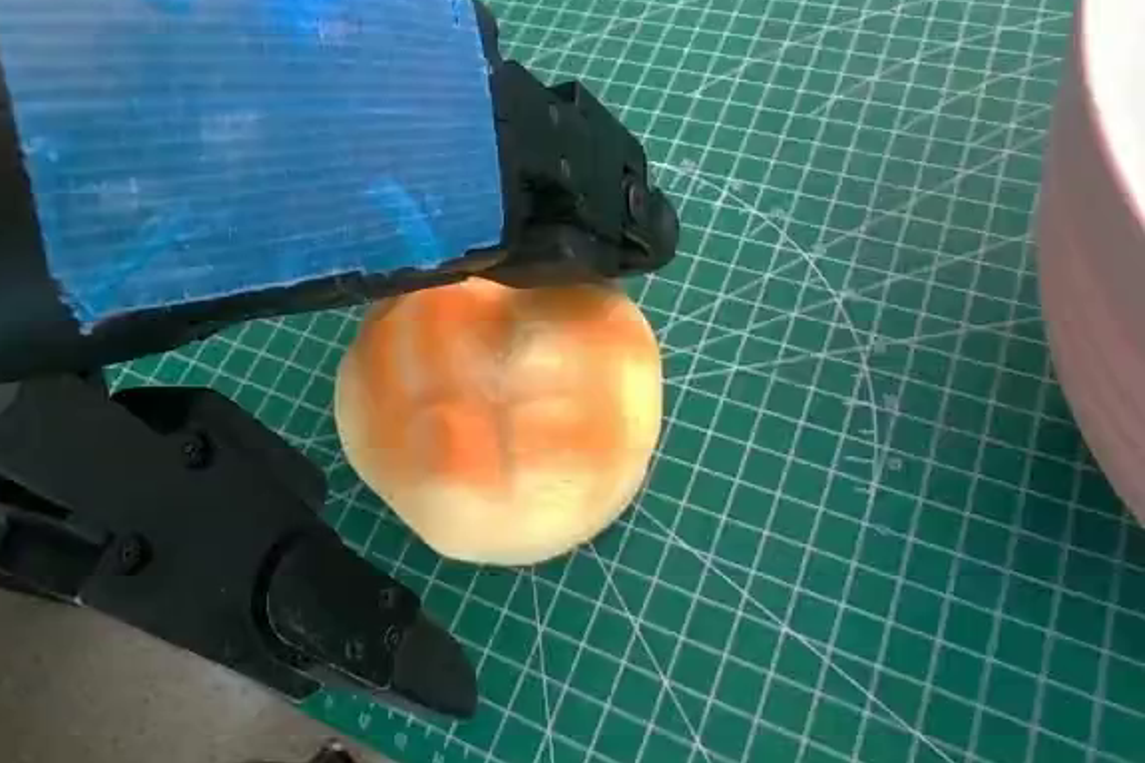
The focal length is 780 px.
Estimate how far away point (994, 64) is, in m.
0.22
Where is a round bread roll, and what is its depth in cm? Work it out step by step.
Pixel: (500, 409)
Edges: (334, 414), (658, 430)
Apparent size = sqrt((658 - 334)**2 + (430 - 414)**2) = 324 px
True size ~ 7.0 cm
Distance = focal length * true size / apparent size = 780 * 7.0 / 324 = 16.9 cm
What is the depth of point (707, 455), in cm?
18.5
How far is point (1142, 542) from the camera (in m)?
0.16
